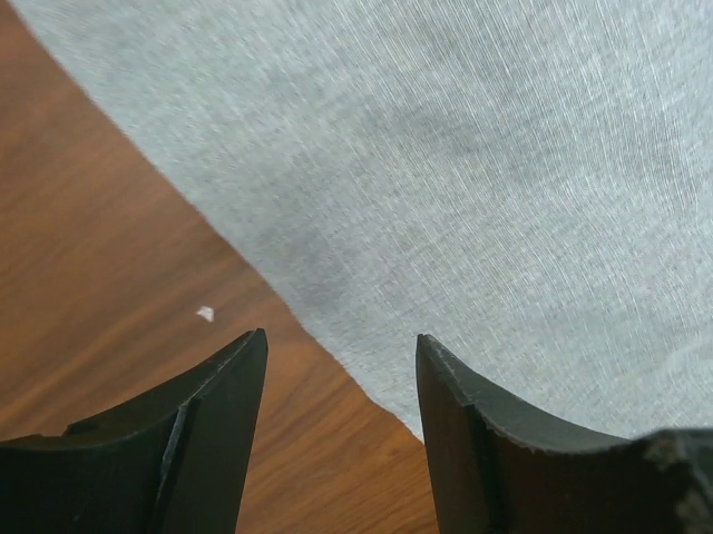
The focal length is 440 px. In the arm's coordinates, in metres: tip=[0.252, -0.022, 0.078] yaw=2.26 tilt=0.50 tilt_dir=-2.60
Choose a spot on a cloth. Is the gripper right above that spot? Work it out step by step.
Cloth: at (479, 175)
Where the gripper would land: (334, 275)
Gap right in the image ≈ 0.068 m
Gap up in the image ≈ 0.048 m
Image right, in the arm's axes = (cos(yaw), sin(yaw)) = (cos(2.26), sin(2.26)) = (-0.636, 0.772)
Image up, in the arm's axes = (-sin(yaw), cos(yaw)) = (-0.772, -0.636)
Move = gap right * image right + gap up * image up = 0.068 * (-0.636, 0.772) + 0.048 * (-0.772, -0.636) = (-0.080, 0.022) m
Goal = tip + move = (0.252, -0.022) + (-0.080, 0.022) = (0.172, 0.000) m
Length of the move = sqrt((-0.080)^2 + 0.022^2) = 0.083 m
Lined up (within 0.02 m)? 0.083 >= 0.02, so no
